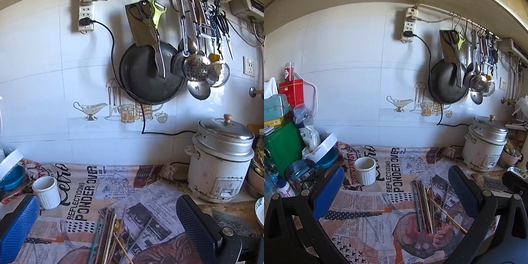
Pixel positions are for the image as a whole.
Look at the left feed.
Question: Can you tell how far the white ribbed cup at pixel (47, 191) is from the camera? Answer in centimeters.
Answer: 45.5 centimeters

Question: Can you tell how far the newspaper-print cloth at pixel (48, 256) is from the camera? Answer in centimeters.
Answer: 30.2 centimeters

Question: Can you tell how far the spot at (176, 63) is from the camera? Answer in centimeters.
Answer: 51.2 centimeters

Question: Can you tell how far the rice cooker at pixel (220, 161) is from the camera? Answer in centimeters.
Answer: 46.7 centimeters

